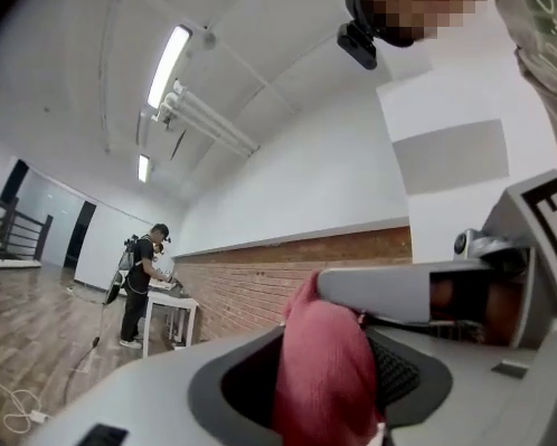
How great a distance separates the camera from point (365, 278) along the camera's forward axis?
71 millimetres

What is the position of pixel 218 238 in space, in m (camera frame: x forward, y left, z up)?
(1.937, 0.686, -0.169)

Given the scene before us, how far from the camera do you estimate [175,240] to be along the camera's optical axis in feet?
13.772

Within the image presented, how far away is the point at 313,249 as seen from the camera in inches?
39.66

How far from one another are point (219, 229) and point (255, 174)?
2.484 ft

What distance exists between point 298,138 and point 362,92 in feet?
2.279

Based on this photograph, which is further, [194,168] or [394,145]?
[194,168]

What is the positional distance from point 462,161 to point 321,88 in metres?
1.757

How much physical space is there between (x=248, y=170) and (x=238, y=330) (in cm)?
173.0

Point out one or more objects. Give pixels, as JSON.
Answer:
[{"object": "cloth", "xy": [326, 398]}]

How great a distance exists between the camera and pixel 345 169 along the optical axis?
90.5 cm

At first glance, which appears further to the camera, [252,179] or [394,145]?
[252,179]

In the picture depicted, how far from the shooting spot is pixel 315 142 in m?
1.250

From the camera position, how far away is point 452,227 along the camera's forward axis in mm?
358

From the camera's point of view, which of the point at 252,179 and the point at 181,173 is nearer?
the point at 252,179

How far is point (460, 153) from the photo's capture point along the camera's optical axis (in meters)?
0.341

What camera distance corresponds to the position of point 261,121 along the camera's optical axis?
2.125m

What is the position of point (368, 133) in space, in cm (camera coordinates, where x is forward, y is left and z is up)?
(88.2, -51.7, 56.5)
